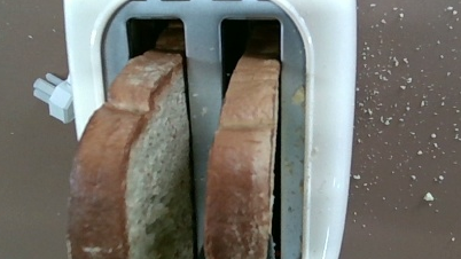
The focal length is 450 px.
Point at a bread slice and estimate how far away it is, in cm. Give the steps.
Position in the image: (237, 221)
Edges: (208, 166), (274, 170)
Size in the image = sqrt((274 - 208)^2 + (170 - 166)^2) = 66 px
Real size ≈ 2.0 cm
Distance from the camera = focal length * real size / size in the image = 450 * 2.0 / 66 = 13.6 cm
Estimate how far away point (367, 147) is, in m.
0.365
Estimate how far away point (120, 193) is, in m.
0.134
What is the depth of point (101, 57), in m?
0.195
